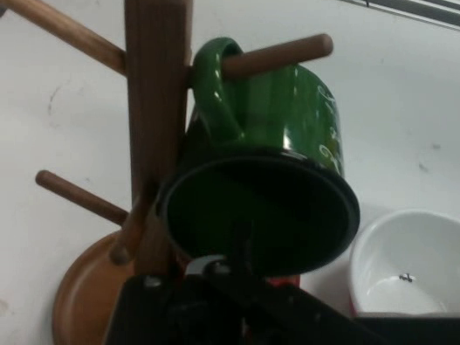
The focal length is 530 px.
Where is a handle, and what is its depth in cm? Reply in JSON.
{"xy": [218, 118], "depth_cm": 21.2}
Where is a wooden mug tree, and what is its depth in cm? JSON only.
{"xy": [154, 63], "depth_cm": 20.5}
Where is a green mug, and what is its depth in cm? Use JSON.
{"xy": [263, 161], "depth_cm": 21.0}
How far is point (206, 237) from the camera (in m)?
0.27
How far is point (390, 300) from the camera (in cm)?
46.8
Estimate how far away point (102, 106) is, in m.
0.56
